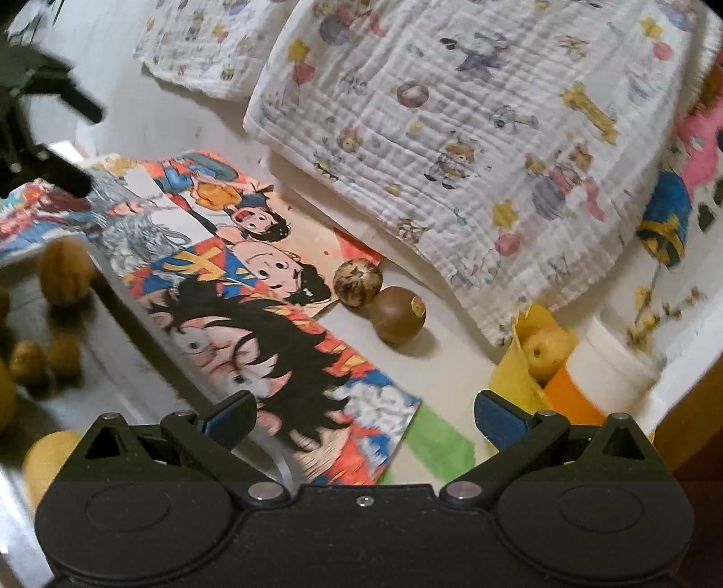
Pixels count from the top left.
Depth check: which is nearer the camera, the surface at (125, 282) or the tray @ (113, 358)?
The nearer one is the tray @ (113, 358).
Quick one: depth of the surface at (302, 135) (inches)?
14 inches.
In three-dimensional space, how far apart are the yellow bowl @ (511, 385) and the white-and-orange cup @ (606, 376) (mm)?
Somewhere around 81 millimetres.
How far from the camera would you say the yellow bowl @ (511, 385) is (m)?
0.25 metres or so.
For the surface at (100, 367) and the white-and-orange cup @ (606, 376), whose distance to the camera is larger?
The white-and-orange cup @ (606, 376) is the more distant one.
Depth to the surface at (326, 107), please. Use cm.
Somewhere near 34 centimetres.
